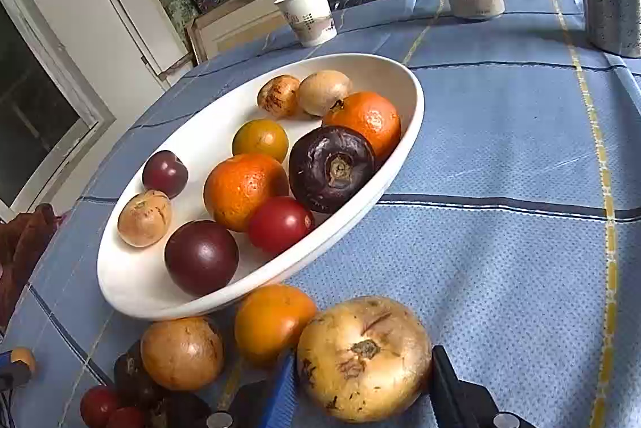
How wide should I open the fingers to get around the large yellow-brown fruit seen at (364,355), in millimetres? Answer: about 42 mm
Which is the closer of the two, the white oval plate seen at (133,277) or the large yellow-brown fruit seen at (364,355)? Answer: the large yellow-brown fruit
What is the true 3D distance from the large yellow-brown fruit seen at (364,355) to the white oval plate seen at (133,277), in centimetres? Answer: about 18.6 cm
